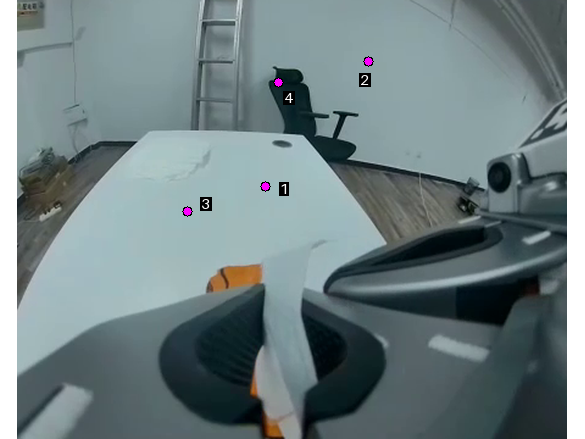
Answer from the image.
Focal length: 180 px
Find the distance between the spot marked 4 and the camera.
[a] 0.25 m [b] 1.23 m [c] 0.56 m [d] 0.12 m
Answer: b
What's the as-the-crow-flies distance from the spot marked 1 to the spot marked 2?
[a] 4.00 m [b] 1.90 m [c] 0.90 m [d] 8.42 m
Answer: b
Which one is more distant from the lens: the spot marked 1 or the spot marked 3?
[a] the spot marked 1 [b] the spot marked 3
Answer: a
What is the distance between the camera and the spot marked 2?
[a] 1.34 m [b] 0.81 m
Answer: a
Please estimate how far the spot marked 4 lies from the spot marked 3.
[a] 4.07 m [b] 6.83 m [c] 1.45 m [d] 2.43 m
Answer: c
